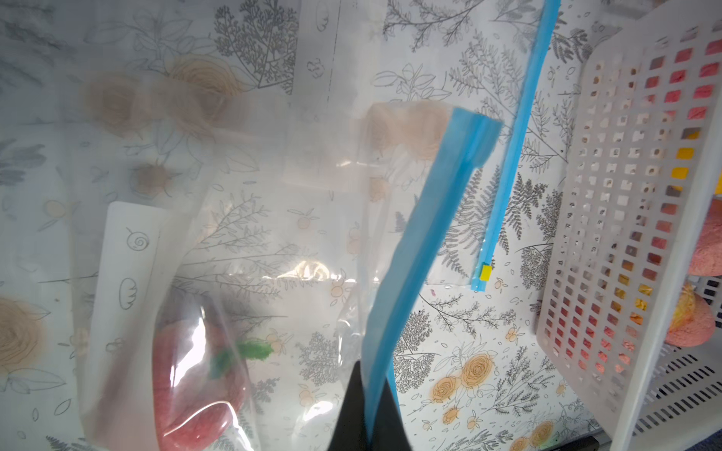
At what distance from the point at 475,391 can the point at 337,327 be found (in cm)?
18.5

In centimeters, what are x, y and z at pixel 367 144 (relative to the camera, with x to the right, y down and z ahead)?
(0.5, -5.4, 18.3)

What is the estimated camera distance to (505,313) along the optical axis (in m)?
0.267

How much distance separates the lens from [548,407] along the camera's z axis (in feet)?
1.098

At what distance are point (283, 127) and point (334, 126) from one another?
0.033 m

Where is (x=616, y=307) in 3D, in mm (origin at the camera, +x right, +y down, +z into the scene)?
(195, 59, 194)

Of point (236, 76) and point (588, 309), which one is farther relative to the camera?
point (588, 309)

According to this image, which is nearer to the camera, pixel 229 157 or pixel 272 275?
pixel 229 157

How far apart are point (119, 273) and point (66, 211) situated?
4.0 cm

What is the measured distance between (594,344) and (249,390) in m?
0.279

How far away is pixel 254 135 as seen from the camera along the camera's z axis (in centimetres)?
16.1

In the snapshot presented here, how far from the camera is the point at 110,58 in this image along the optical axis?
5.27 inches

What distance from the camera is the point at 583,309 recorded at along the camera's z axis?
0.220m

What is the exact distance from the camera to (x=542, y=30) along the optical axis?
0.655ft

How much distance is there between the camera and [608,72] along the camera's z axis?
19.6cm

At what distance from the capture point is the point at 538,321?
0.939 feet

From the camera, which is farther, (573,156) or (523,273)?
(523,273)
